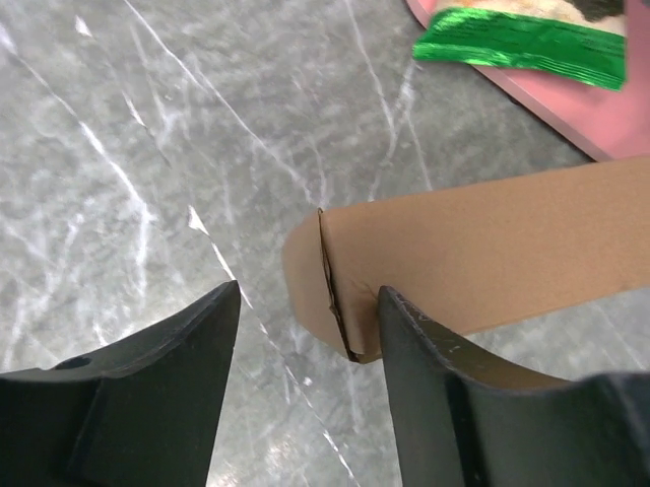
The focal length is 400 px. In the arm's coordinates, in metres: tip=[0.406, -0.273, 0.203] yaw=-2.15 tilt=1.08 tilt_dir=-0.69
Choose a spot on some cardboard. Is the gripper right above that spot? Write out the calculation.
Cardboard: at (485, 256)
Spot straight below the gripper: (274, 308)
Gap right in the image ~ 0.078 m
Gap up in the image ~ 0.018 m
Image right, in the arm's axes = (cos(yaw), sin(yaw)) = (cos(-2.15), sin(-2.15)) = (-0.547, -0.837)
Image up, in the arm's axes = (-sin(yaw), cos(yaw)) = (0.837, -0.547)
Move = gap right * image right + gap up * image up = 0.078 * (-0.547, -0.837) + 0.018 * (0.837, -0.547) = (-0.028, -0.075) m
Target = tip + move = (0.406, -0.273) + (-0.028, -0.075) = (0.378, -0.348) m
Distance to move = sqrt((-0.028)**2 + (-0.075)**2) = 0.080 m
Lined up (within 0.02 m)? 0.080 >= 0.02, so no
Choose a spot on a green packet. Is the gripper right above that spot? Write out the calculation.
Green packet: at (565, 38)
Spot straight below the gripper: (274, 308)
Gap right in the image ~ 0.224 m
Gap up in the image ~ 0.220 m
Image right, in the arm's axes = (cos(yaw), sin(yaw)) = (cos(-2.15), sin(-2.15)) = (-0.547, -0.837)
Image up, in the arm's axes = (-sin(yaw), cos(yaw)) = (0.837, -0.547)
Move = gap right * image right + gap up * image up = 0.224 * (-0.547, -0.837) + 0.220 * (0.837, -0.547) = (0.062, -0.308) m
Target = tip + move = (0.406, -0.273) + (0.062, -0.308) = (0.468, -0.581) m
Distance to move = sqrt(0.062**2 + (-0.308)**2) = 0.314 m
Lined up (within 0.02 m)? 0.314 >= 0.02, so no
